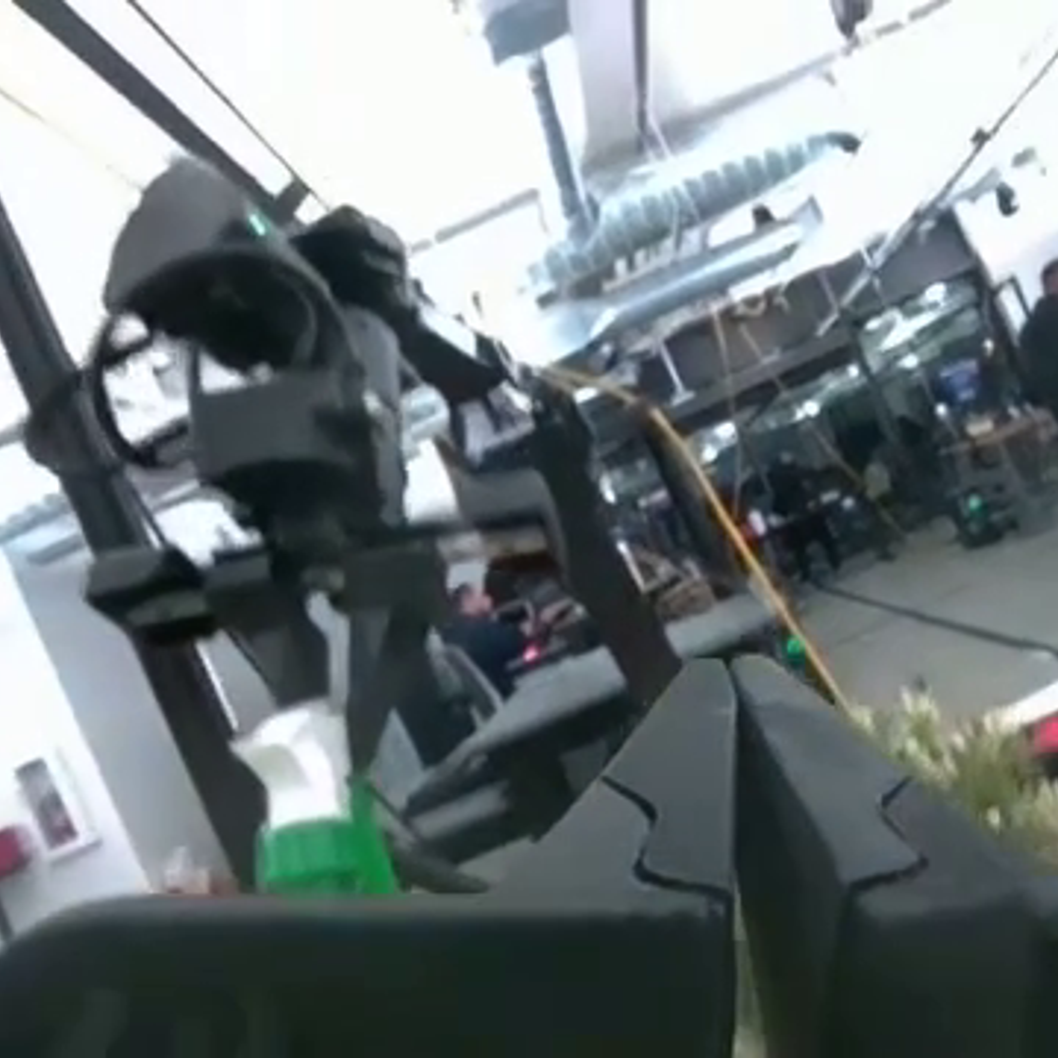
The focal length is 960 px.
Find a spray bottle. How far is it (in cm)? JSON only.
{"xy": [324, 856], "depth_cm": 28.5}
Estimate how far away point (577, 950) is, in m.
0.035
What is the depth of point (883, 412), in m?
5.901
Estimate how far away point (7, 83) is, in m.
2.957
